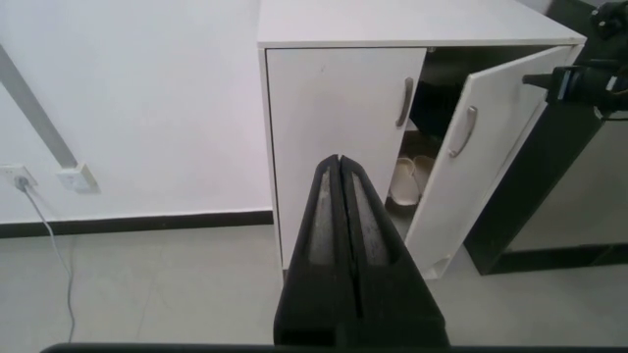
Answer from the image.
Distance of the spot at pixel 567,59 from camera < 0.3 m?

nope

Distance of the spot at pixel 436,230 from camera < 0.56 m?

nope

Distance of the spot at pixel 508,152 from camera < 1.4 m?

yep

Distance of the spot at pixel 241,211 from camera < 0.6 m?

nope

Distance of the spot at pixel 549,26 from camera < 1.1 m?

yep

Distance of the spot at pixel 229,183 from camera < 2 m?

yep

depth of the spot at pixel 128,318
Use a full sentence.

Measured from the camera, the spot at pixel 128,318 is 0.871 m away.

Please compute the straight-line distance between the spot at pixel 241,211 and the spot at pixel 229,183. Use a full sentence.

Measured point to point, the spot at pixel 241,211 and the spot at pixel 229,183 are 0.127 m apart.

